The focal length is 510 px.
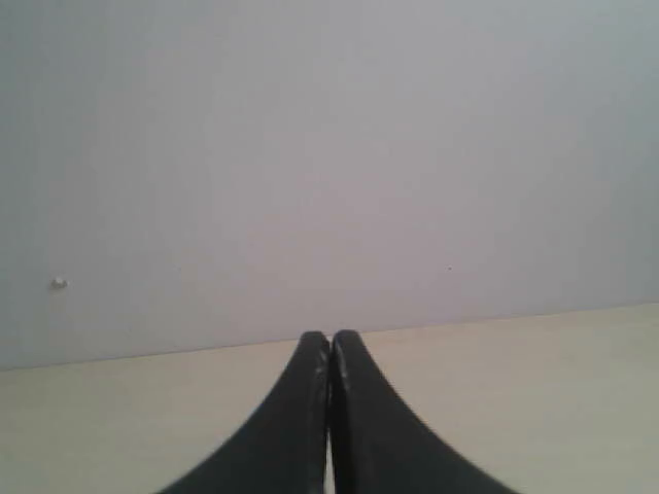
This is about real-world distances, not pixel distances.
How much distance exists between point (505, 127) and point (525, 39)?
97 millimetres

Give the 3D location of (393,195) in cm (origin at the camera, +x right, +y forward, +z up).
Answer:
(8.3, 63.6, 4.1)

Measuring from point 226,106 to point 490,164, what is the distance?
1.078 ft

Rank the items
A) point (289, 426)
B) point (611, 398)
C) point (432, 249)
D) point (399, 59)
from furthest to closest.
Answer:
point (432, 249), point (399, 59), point (611, 398), point (289, 426)

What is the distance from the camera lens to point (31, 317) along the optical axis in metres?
0.723

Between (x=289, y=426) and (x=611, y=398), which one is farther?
(x=611, y=398)

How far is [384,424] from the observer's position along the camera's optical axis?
0.078 meters

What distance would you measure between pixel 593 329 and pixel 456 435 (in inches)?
10.55

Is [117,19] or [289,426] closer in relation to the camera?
[289,426]

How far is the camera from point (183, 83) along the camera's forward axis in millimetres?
613

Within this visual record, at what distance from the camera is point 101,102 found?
2.062ft

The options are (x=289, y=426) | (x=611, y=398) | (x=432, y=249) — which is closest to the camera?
(x=289, y=426)

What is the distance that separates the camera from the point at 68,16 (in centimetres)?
59.8

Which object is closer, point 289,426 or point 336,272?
point 289,426

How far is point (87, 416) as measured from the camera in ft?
1.928

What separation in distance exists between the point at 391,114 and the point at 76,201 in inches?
16.72

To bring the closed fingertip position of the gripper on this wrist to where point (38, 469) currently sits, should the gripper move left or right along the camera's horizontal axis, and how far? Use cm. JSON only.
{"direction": "left", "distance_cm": 28.5}

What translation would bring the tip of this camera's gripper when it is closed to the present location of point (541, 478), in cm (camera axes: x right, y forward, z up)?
(17.3, 29.4, -17.1)

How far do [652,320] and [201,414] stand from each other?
551 mm

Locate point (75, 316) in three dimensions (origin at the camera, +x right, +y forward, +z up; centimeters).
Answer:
(-35.4, 71.8, -12.5)

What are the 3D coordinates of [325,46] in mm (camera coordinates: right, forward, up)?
(-2, 588, 208)

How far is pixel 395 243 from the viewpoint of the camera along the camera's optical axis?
0.653 meters

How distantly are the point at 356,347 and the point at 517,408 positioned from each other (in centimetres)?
46.2

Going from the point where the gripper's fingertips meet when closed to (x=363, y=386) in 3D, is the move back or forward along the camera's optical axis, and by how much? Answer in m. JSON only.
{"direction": "back", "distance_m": 0.030}

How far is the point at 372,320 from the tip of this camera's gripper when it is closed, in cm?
57.5

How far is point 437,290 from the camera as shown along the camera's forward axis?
668 millimetres

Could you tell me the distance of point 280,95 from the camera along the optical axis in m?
0.608
